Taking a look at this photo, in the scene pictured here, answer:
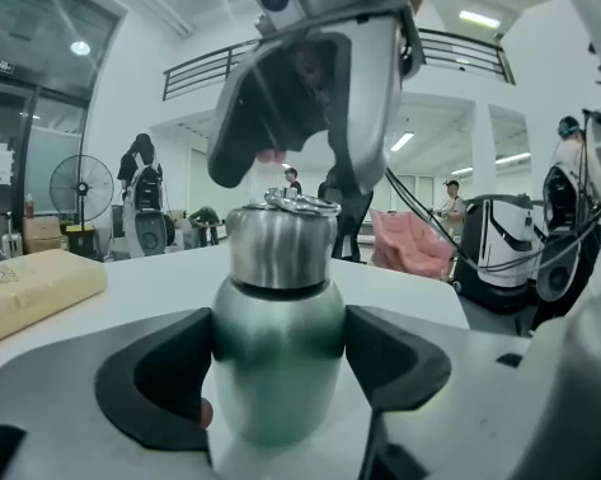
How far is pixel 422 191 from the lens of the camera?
15.162 feet

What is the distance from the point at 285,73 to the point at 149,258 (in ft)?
1.578

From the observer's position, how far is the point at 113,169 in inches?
78.41

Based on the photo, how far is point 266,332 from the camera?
2.59 inches

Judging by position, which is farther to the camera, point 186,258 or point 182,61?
point 182,61

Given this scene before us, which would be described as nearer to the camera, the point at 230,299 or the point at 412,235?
the point at 230,299

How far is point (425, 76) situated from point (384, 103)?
3.428m

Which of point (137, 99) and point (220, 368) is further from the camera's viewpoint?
point (137, 99)

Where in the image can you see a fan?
[81, 191]

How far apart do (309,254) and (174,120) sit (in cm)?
379.6

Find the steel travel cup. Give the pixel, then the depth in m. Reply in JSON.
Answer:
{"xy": [277, 323], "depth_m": 0.066}

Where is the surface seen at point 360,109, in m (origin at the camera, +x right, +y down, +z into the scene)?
(0.022, -0.045, 0.058)

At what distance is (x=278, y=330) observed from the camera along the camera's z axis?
6.6cm

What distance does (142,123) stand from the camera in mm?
2272

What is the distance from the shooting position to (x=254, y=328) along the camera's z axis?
66 mm

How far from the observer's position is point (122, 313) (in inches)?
6.66

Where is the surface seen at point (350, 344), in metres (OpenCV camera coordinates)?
(0.023, 0.048, 0.083)

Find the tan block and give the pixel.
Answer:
(18, 297)

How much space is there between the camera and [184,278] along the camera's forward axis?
0.302 metres

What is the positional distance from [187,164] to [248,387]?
4.511 m
